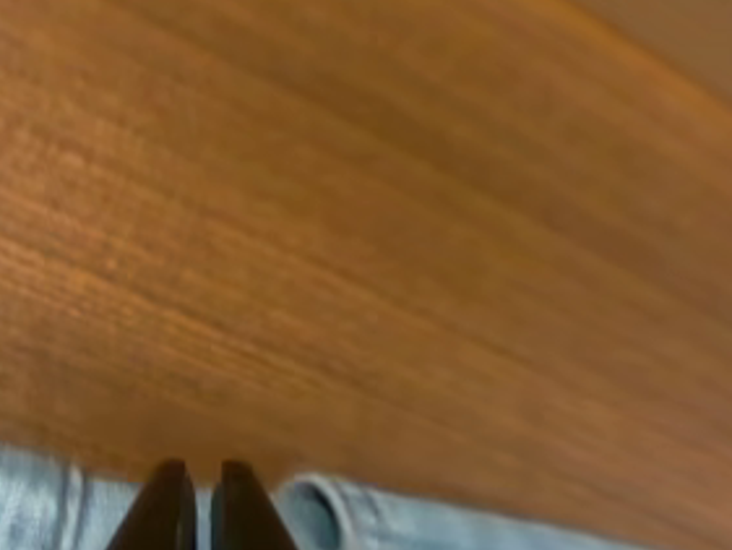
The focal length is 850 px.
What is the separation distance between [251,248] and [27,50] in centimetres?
7.4

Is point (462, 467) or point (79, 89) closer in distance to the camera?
point (79, 89)

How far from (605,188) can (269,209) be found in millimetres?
125

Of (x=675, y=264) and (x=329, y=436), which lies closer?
(x=329, y=436)

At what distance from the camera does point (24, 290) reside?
17.7 centimetres

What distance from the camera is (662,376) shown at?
27.5cm

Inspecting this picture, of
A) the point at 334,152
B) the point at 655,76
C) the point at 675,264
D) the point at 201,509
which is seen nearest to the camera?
the point at 201,509

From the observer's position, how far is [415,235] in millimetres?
241

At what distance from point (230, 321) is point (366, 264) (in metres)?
0.044

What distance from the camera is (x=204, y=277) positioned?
0.661 ft

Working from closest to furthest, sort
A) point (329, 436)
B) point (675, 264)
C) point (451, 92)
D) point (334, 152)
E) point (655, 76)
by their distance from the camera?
point (329, 436) < point (334, 152) < point (451, 92) < point (675, 264) < point (655, 76)

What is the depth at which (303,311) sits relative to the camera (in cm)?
21.4

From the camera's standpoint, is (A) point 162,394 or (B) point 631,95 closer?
(A) point 162,394

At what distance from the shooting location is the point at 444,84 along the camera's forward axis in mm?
267

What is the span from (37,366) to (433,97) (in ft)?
0.478

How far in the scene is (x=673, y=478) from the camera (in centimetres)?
26.4

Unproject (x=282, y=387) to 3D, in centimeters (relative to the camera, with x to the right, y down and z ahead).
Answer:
(-2.1, 2.6, 20.4)

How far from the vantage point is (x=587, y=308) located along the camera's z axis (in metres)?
0.267

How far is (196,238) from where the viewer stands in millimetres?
204

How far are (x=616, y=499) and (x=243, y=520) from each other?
192mm

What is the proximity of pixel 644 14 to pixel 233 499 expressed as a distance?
0.939 feet

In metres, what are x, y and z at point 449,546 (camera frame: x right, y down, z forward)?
(0.018, 0.064, 0.213)

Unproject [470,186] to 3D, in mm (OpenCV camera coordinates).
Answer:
(30, -27, 258)
